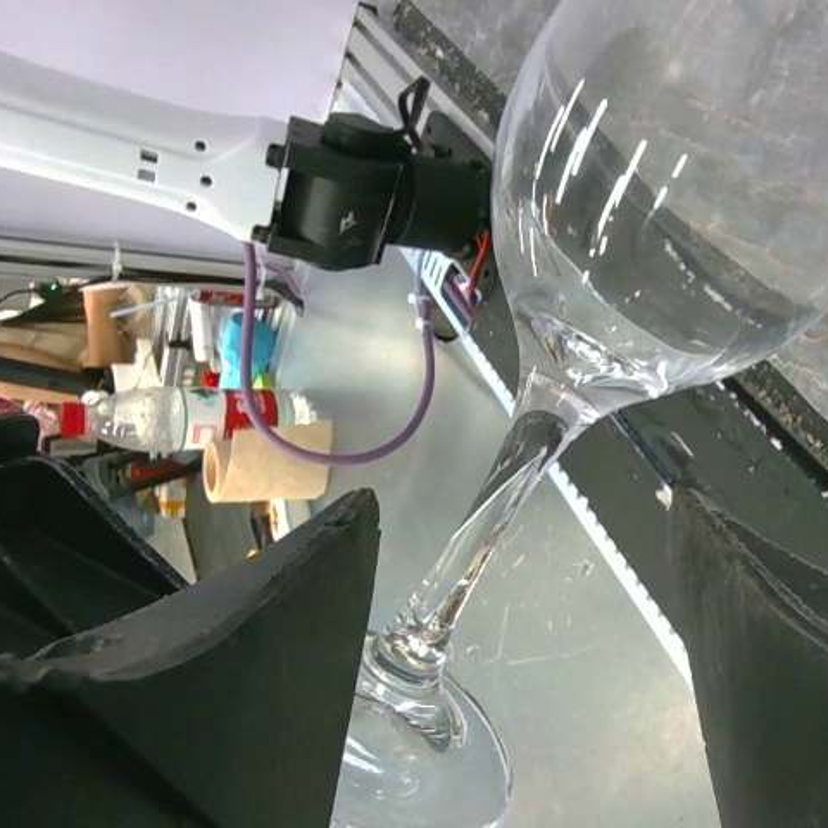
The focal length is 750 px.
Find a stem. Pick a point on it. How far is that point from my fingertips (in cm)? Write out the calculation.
Where the fingertips would meet: at (521, 502), depth ≈ 14.9 cm
Stem: at (554, 414), depth ≈ 14.8 cm
Ahead = object depth - fingertip depth = 14.8 - 14.9 = -0.1 cm
Right of the fingertips ≈ 0.6 cm
Down from the fingertips ≈ -1.7 cm
Distance = √(ahead² + right² + down²) = √((-0.1)² + 0.6² + (-1.7)²) = 1.8 cm
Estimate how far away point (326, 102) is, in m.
0.746
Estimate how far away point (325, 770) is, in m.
0.111
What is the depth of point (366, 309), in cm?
67.9
